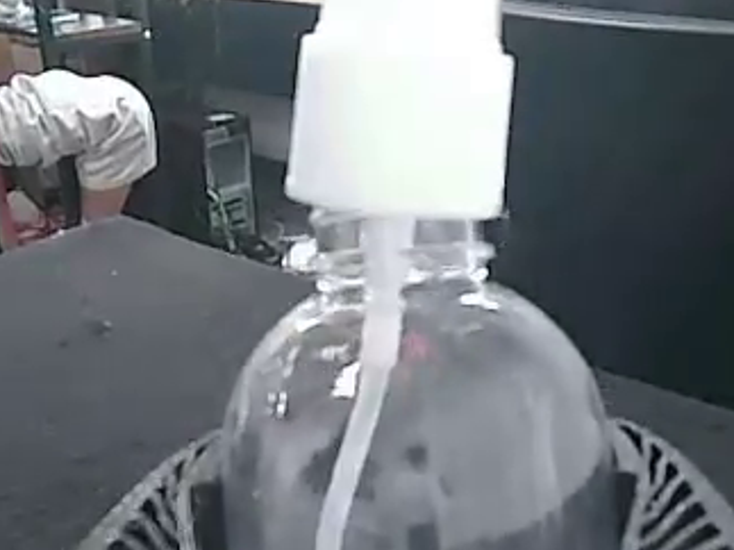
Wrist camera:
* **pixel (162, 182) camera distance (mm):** 2239
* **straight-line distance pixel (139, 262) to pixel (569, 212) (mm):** 363
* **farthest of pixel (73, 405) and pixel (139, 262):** pixel (139, 262)
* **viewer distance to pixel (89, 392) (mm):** 611
